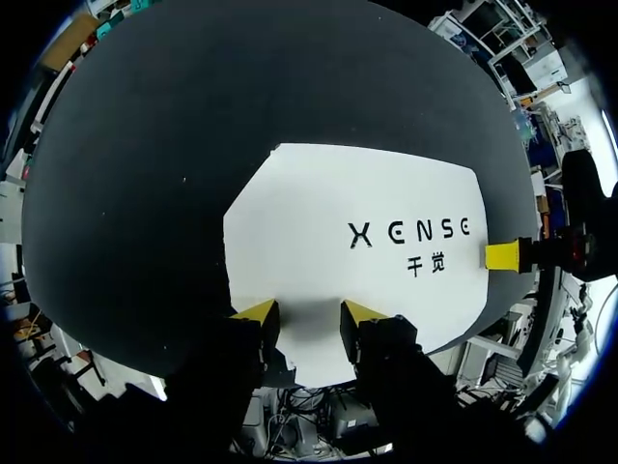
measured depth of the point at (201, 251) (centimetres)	13.8
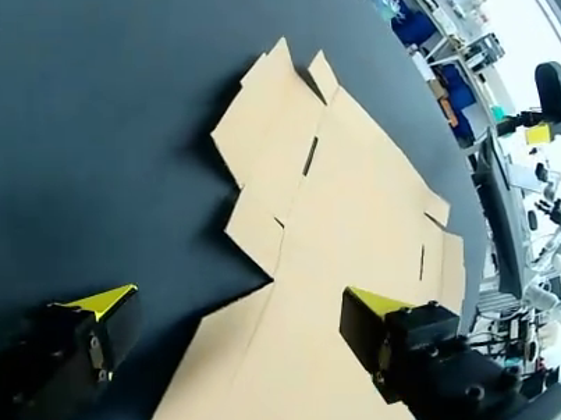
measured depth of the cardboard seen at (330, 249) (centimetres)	21.2
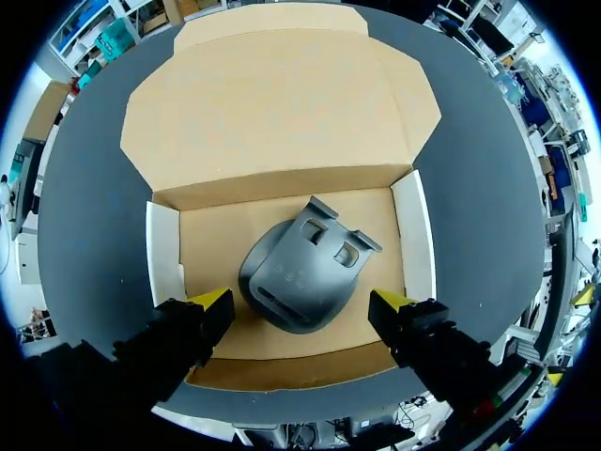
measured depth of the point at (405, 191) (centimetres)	13.5
